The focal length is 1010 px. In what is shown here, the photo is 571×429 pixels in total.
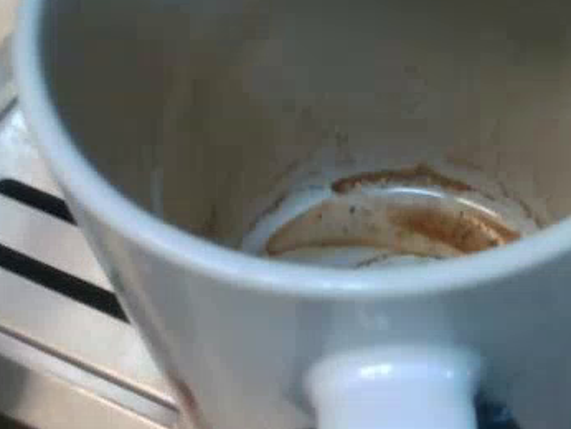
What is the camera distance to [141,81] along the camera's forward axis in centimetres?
15.2

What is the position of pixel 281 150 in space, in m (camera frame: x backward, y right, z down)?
(-0.185, -0.001, -0.012)

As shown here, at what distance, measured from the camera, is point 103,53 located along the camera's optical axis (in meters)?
0.140

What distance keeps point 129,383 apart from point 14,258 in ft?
0.140

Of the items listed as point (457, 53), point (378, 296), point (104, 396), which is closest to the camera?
point (378, 296)

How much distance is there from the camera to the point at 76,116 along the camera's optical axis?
0.129m

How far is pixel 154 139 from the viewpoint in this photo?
0.516 ft

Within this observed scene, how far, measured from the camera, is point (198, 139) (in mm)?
169

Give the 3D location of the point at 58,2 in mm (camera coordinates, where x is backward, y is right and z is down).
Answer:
(-129, -27, -26)

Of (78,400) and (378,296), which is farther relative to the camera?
(78,400)

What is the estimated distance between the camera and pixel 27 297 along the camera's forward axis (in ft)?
0.710

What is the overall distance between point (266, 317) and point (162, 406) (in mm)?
98

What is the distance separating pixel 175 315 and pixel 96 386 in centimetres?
9.0

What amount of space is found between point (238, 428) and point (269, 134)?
63 mm

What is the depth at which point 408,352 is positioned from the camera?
4.15 inches

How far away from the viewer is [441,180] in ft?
0.629

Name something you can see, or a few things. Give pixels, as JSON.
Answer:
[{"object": "brown coffee ring", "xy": [391, 221]}]

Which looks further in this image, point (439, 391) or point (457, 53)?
point (457, 53)
